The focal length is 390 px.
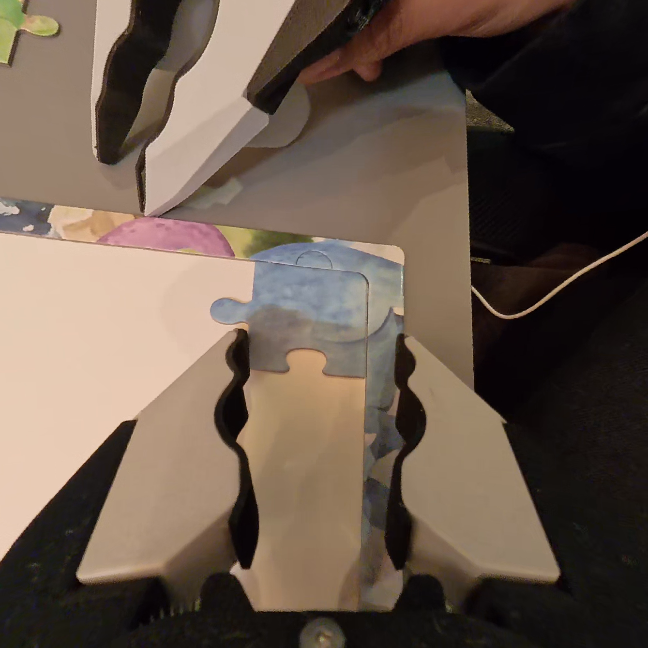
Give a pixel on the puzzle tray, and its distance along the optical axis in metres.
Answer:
(387, 264), 0.174 metres

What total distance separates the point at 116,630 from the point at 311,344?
11.5 cm

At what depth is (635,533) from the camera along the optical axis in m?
0.104

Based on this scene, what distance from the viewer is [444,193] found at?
191 mm

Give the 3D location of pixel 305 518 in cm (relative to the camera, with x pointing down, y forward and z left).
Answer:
(7.2, 13.3, 0.6)

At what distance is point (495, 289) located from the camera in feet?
0.751

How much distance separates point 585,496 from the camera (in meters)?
0.070

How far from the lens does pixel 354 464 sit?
5.57 inches

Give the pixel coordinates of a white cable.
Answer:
[636,240]

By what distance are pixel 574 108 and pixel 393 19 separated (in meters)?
0.112

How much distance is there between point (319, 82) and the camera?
204 mm

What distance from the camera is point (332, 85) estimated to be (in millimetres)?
204

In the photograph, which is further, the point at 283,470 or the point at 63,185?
the point at 63,185

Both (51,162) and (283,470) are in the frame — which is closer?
(283,470)

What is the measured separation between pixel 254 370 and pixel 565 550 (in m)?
0.114

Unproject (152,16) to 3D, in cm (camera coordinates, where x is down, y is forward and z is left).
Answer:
(-9.8, 14.5, 5.6)

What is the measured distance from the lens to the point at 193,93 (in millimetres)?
136

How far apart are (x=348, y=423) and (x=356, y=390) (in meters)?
0.013
